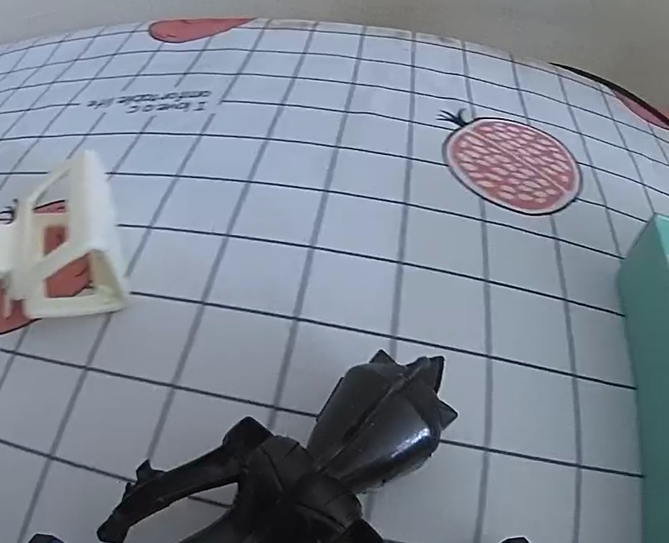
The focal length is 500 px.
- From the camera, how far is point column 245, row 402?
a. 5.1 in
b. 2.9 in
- a.
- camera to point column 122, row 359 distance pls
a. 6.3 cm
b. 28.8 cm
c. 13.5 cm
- c.
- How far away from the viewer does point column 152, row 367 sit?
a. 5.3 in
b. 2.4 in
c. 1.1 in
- a.
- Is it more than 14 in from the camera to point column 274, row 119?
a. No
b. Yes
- a.
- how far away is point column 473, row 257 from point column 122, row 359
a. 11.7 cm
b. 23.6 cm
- a.
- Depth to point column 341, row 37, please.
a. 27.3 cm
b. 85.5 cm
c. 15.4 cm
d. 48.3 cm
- a.
